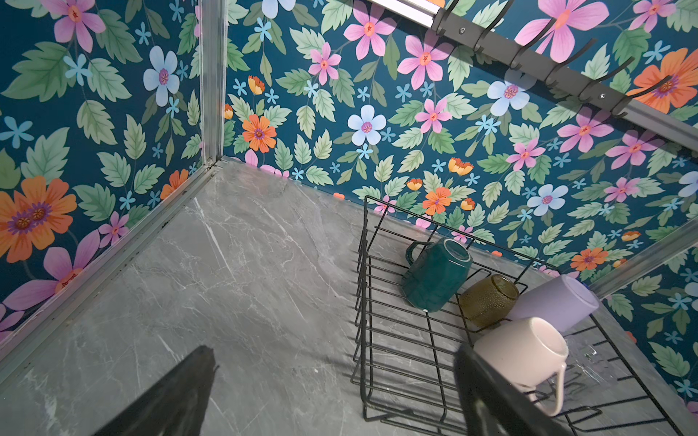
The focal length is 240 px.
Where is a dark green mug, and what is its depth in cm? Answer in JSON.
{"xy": [434, 277], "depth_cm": 40.1}
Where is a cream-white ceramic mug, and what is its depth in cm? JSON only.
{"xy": [524, 350], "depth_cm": 33.6}
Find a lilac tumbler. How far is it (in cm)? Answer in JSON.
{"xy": [561, 302], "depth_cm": 39.7}
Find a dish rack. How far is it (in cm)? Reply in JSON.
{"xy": [408, 341], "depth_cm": 41.2}
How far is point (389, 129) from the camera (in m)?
0.574
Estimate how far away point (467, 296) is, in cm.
46.2
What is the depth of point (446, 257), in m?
0.386
